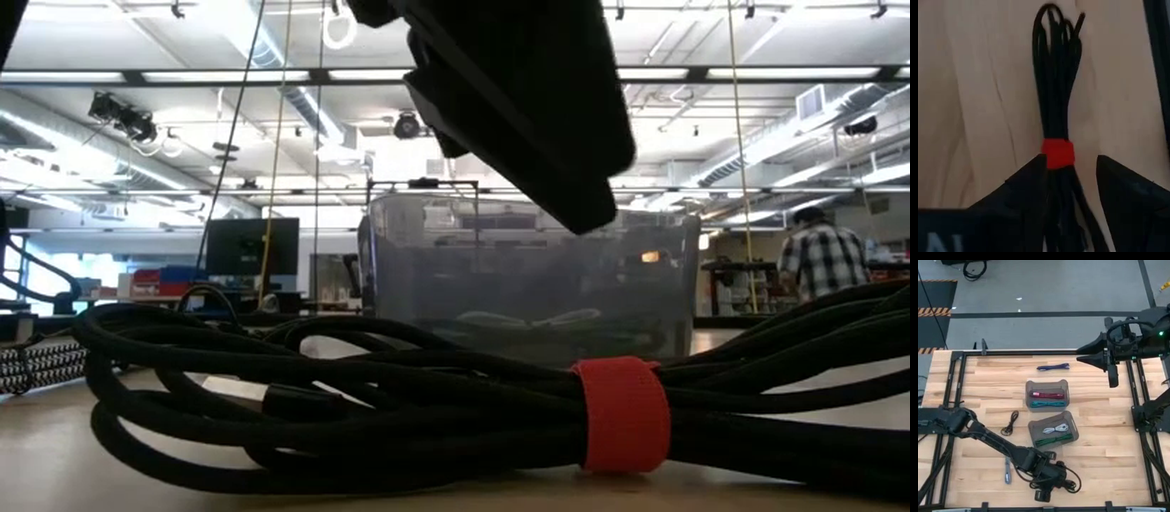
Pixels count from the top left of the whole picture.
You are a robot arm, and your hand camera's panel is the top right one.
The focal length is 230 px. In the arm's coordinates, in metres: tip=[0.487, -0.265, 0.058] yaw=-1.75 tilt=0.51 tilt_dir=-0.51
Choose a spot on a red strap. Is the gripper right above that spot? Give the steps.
Red strap: at (1056, 154)
Where the gripper would land: (1061, 165)
Error right in the image ~ -0.002 m
Error up in the image ~ 0.007 m
Image right, in the arm's axes = (cos(yaw), sin(yaw)) = (cos(-1.75), sin(-1.75)) = (-0.178, -0.984)
Image up, in the arm's axes = (-sin(yaw), cos(yaw)) = (0.984, -0.178)
Move = error right * image right + error up * image up = -0.002 * (-0.178, -0.984) + 0.007 * (0.984, -0.178) = (0.007, 0.001) m
Target = tip + move = (0.487, -0.265) + (0.007, 0.001) = (0.494, -0.264) m
Length of the move = sqrt(0.007**2 + 0.001**2) = 0.007 m
Lined up (within 0.02 m)? 0.007 < 0.02, so yes
